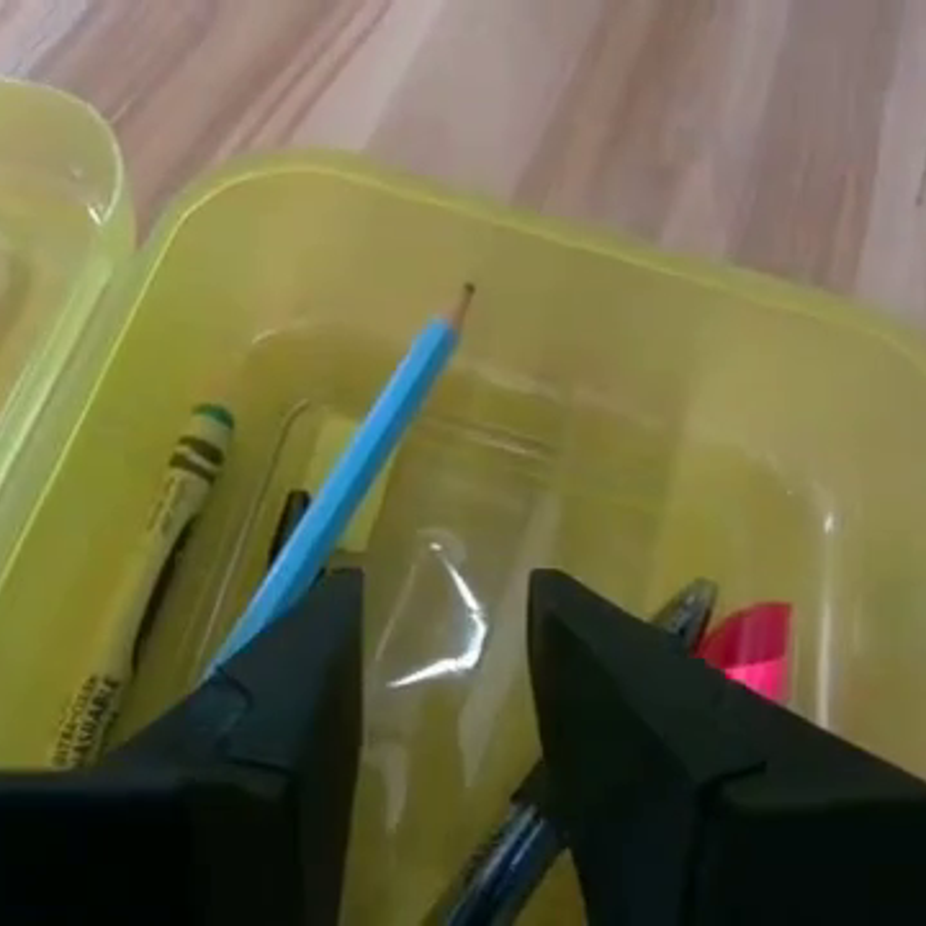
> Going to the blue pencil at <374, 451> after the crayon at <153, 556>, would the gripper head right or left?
right
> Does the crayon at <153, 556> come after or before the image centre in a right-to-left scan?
after
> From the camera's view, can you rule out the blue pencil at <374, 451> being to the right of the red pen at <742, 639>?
yes
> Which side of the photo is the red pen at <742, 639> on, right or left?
right
